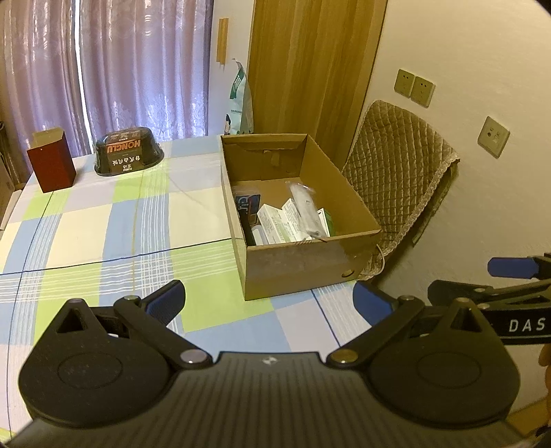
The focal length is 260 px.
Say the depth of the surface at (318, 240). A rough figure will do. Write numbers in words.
three hundred forty millimetres
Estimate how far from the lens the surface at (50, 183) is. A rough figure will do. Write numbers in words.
five hundred twelve millimetres
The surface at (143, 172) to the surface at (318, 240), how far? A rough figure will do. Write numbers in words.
five hundred twenty-eight millimetres
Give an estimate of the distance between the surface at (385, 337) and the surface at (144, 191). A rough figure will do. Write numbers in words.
six hundred twenty-three millimetres
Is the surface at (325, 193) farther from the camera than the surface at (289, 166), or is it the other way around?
the surface at (289, 166)
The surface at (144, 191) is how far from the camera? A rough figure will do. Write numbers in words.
five hundred seventy-six millimetres
